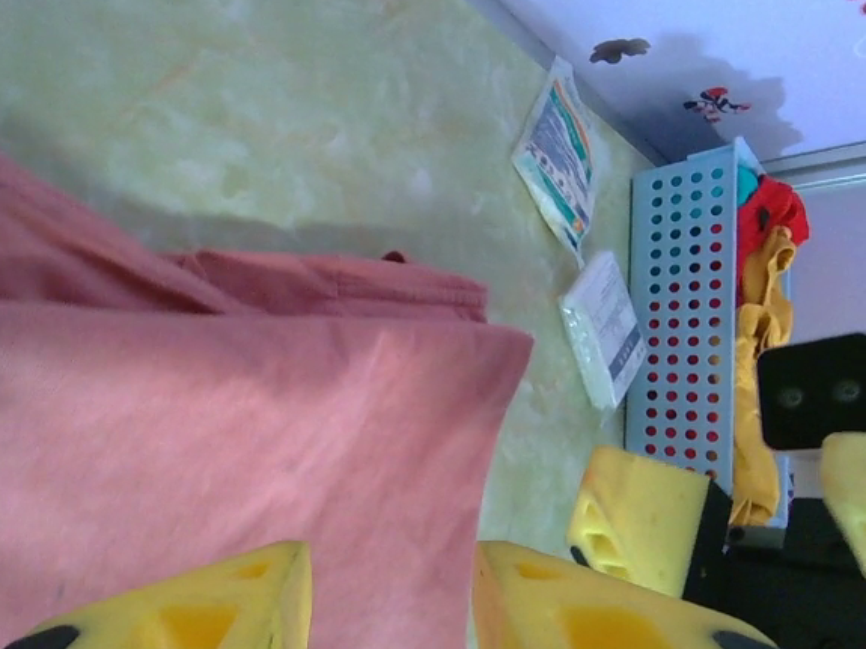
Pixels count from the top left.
Quick question: if the gripper goes left, does it move away from the small packet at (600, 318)?
yes
Locate the small packet first; is the pink cloth at (131, 416) on its left or right side in the image?
left
Please say which way the basket at (679, 404) must be moved horizontally for it to be centred in this photo.
left
would the pink cloth at (131, 416) travel farther from the camera or closer to it on its way to the basket at (679, 404)?
farther
to bring the small packet to the pink cloth at (131, 416), closer to camera or farther from camera?
closer
Which way in the image, up or down, should the robot move the small packet to put it at the pink cloth at (131, 416)?
down
